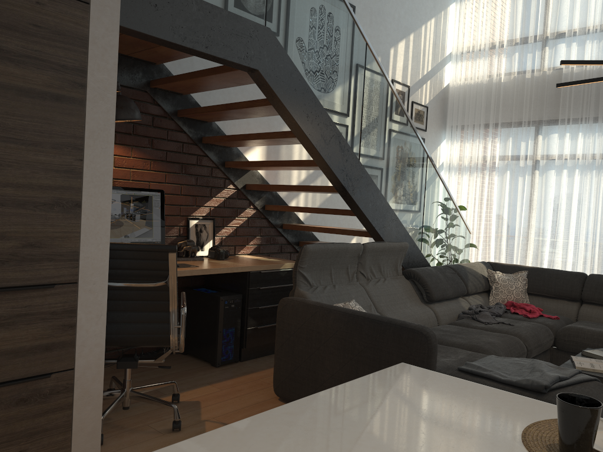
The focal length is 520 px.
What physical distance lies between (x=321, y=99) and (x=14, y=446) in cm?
264

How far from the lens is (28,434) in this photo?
208cm

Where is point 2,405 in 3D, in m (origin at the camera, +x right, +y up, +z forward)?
(-1.14, -0.69, 1.99)

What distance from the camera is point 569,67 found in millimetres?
6257

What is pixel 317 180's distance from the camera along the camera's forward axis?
540 cm

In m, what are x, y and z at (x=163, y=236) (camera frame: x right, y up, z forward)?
(-1.02, -0.08, 3.85)

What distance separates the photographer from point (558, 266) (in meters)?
6.41

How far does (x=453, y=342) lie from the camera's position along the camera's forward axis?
11.0ft

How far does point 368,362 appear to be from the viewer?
9.13ft

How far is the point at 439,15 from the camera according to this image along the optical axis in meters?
7.05

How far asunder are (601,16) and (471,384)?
6396mm

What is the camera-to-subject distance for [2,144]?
1931mm

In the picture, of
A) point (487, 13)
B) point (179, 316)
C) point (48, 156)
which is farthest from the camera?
point (487, 13)

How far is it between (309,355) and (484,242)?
4.54m

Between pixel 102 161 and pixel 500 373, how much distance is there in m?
2.15

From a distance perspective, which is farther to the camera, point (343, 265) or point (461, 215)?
point (461, 215)

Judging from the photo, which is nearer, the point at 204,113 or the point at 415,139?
the point at 204,113

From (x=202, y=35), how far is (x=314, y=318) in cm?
168

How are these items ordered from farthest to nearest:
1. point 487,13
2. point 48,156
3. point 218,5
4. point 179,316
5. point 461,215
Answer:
point 487,13
point 461,215
point 179,316
point 218,5
point 48,156

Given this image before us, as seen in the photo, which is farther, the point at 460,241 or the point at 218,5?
the point at 460,241

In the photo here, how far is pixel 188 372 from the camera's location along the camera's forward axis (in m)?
3.69

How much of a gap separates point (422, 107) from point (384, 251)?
3.53 meters

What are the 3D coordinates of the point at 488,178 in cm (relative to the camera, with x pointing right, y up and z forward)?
(245, 63, 685)
